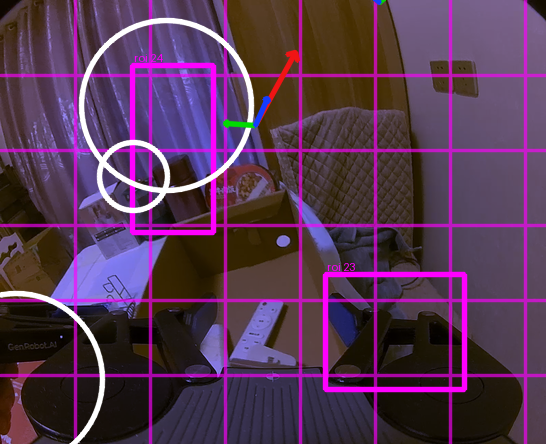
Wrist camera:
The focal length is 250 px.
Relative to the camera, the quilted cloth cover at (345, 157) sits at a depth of 67 centimetres.
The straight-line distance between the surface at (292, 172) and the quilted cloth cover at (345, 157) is 16 centimetres.
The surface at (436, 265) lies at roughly 79 centimetres from the camera.
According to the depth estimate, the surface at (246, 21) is 50 centimetres from the camera.
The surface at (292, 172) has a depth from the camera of 67 centimetres.
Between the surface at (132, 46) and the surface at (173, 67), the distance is 33 centimetres.
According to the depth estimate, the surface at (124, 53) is 105 centimetres from the camera.
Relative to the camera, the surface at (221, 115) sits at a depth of 138 centimetres.
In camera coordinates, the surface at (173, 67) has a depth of 114 centimetres.
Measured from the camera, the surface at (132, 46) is 103 centimetres away.
